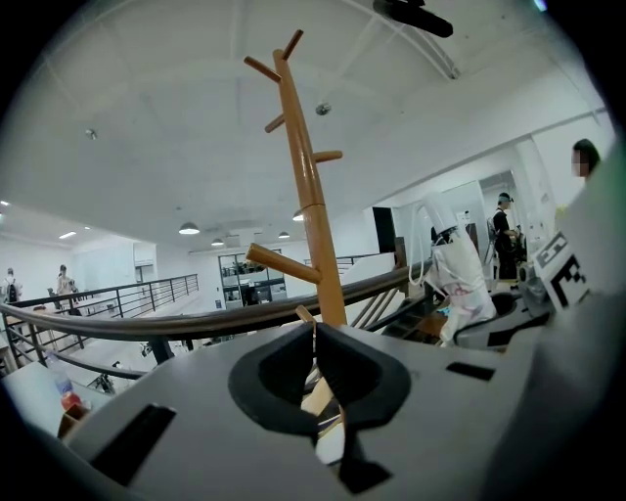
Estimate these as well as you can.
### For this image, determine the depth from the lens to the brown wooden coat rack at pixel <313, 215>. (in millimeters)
179 mm

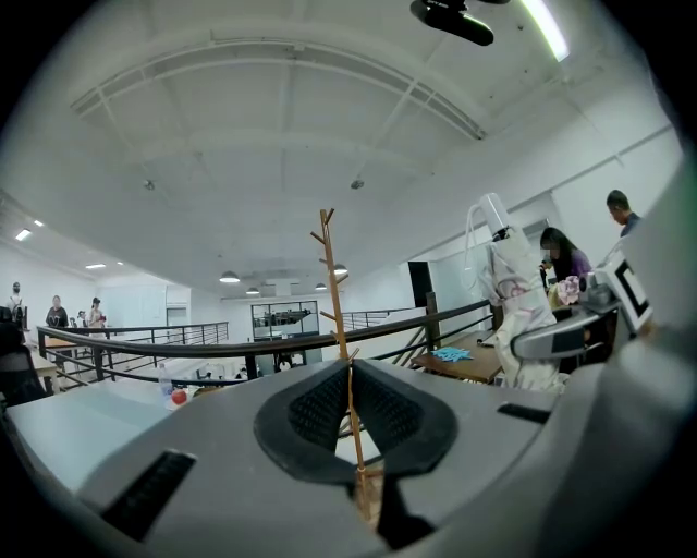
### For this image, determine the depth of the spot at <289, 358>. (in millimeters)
6573 mm

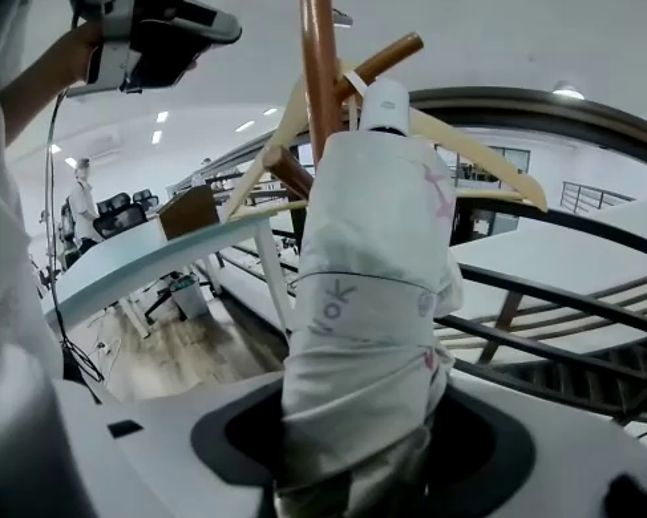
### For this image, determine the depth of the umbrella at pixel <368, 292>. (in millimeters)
70 mm

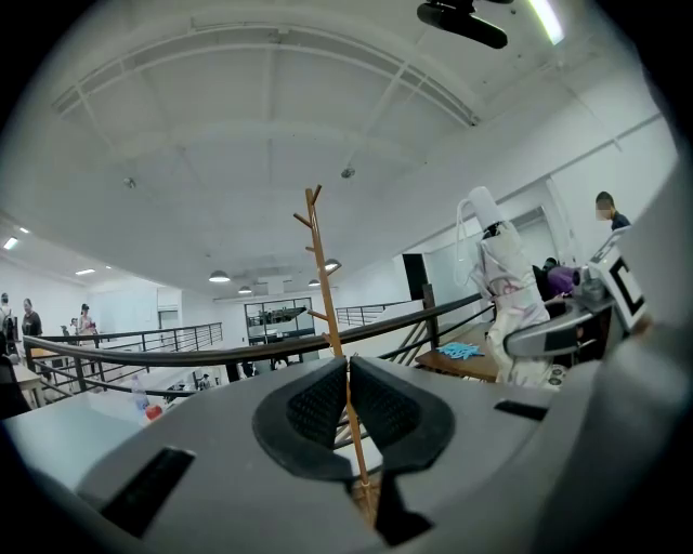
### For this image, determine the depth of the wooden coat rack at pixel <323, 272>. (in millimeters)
641 mm

